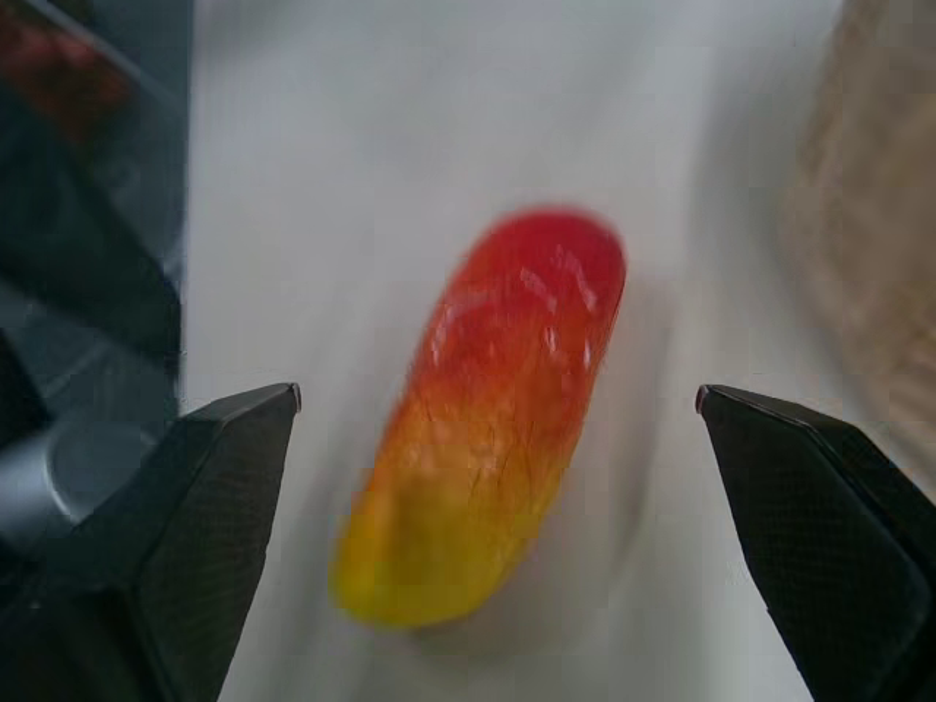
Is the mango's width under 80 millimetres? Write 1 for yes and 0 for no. 1
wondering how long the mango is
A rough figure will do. Maybe 115 millimetres.
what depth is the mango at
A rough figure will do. That's 132 millimetres.
